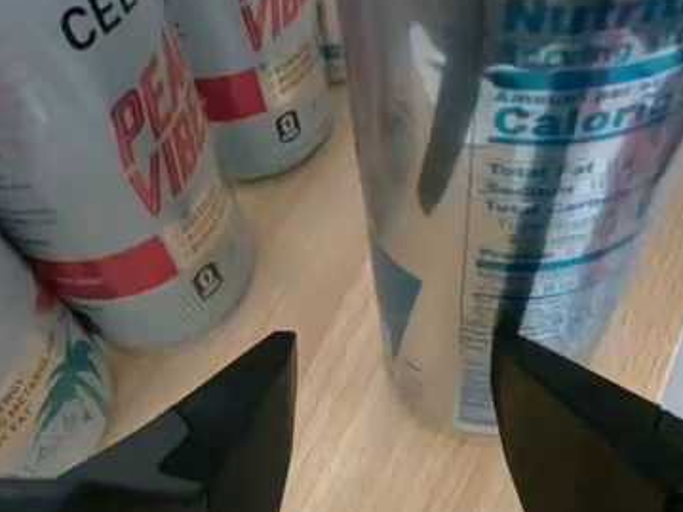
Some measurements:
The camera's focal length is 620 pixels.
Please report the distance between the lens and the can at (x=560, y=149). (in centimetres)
7.3
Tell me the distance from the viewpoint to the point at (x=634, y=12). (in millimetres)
59
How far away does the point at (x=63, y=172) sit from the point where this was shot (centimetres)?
11.6
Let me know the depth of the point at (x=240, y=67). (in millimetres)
170
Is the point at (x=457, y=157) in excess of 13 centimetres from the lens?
no
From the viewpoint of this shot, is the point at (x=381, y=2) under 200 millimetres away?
yes
